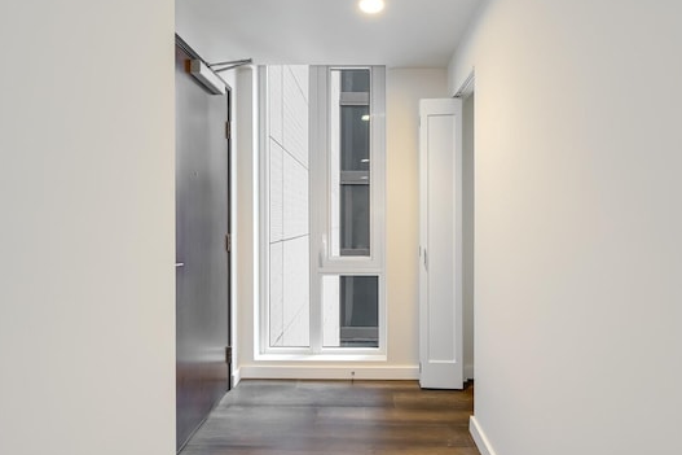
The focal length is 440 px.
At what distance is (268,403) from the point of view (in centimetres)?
299

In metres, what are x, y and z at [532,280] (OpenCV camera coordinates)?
(0.69, 0.19, 1.57)

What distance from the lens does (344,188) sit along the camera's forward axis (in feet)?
11.8

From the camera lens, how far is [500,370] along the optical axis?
1960 mm

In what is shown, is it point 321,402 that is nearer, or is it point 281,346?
point 321,402

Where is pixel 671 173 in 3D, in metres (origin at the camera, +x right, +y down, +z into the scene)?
(0.64, -0.11, 0.83)

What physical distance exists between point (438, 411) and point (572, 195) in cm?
201

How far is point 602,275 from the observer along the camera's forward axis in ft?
3.57

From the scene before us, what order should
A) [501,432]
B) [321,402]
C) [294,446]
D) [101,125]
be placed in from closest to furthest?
[101,125]
[501,432]
[294,446]
[321,402]

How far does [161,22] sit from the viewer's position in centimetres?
86

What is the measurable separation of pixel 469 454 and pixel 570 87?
186 centimetres

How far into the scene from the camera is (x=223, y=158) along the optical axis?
3.09m

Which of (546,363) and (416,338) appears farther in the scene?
(416,338)

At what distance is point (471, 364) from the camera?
3.32 metres

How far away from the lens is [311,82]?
11.8 feet

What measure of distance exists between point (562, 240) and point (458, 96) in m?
2.00

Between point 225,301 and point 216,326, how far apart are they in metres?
0.23

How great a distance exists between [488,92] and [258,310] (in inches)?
93.7

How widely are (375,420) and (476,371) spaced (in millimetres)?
715

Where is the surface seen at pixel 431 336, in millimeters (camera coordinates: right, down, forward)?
(654, 778, 3163)

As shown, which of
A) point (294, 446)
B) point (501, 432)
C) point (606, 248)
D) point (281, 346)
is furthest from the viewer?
point (281, 346)

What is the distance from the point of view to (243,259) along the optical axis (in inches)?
135
